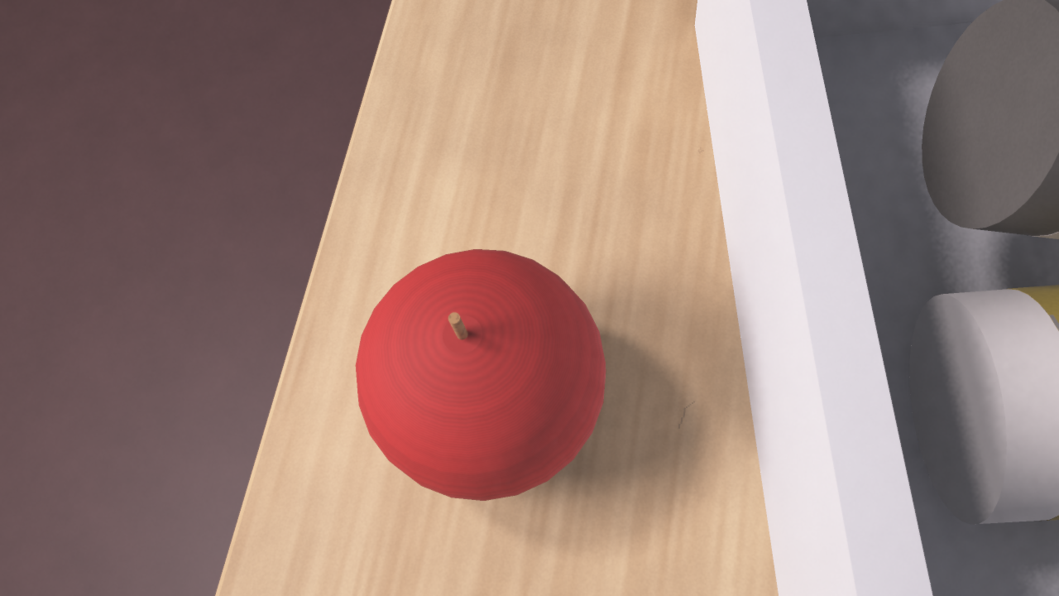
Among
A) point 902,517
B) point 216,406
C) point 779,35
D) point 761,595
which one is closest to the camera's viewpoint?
point 902,517

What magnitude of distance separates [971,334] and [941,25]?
131mm

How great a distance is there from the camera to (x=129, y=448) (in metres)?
1.079

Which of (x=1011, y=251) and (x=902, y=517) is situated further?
(x=1011, y=251)

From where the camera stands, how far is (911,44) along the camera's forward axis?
0.270 metres

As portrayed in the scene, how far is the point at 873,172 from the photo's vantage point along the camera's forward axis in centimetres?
25.5

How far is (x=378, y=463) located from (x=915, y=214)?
6.63 inches

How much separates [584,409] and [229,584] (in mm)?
111

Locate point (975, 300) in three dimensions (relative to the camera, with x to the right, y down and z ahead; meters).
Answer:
(0.099, 0.000, 0.192)

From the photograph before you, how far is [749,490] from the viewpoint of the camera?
0.227 meters

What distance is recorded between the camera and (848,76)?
26.8 centimetres

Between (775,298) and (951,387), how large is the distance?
0.048 m

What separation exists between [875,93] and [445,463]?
176 millimetres

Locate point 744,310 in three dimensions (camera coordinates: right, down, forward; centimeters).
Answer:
(5.8, 0.3, 23.3)

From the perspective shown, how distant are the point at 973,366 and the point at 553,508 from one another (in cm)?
10.8

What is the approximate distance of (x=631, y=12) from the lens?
0.289 meters

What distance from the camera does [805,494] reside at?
7.01 inches

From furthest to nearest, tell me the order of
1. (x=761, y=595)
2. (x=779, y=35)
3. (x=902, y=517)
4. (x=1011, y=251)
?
(x=1011, y=251)
(x=761, y=595)
(x=779, y=35)
(x=902, y=517)

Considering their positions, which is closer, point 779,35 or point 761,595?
point 779,35

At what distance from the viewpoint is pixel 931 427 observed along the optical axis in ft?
0.703

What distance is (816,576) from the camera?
0.174m

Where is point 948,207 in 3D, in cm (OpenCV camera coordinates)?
(9.6, -2.1, 19.7)

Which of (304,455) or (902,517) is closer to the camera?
(902,517)
